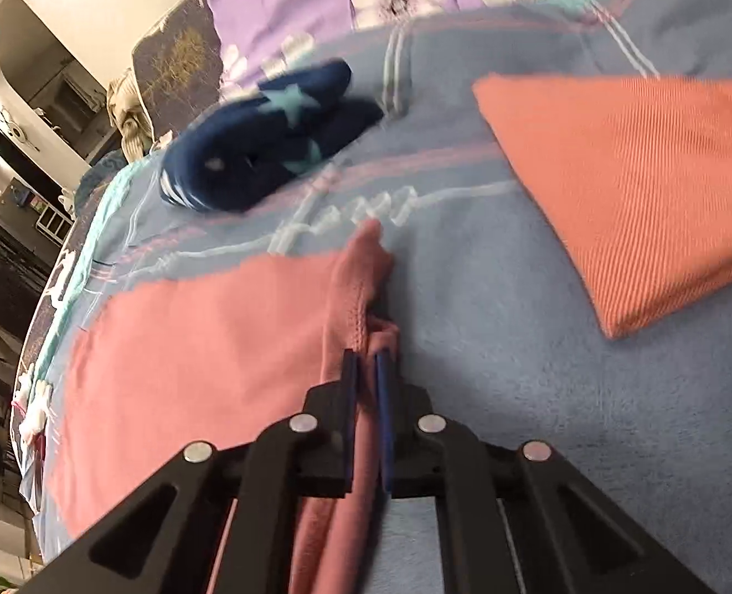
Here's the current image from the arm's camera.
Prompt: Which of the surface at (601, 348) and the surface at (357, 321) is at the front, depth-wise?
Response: the surface at (601, 348)

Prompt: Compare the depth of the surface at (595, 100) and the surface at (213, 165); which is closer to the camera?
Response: the surface at (595, 100)

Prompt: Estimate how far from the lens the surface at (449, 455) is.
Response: 6.7 cm

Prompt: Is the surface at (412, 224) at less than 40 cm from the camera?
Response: yes

